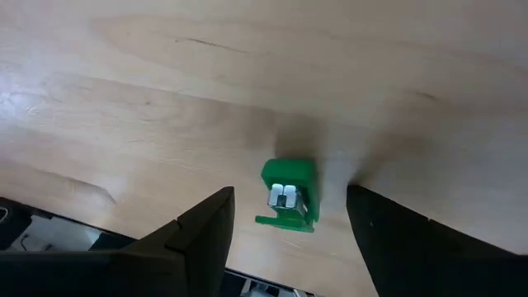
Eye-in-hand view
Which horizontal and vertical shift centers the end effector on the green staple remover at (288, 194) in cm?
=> 0.2 to the left, then 0.6 up
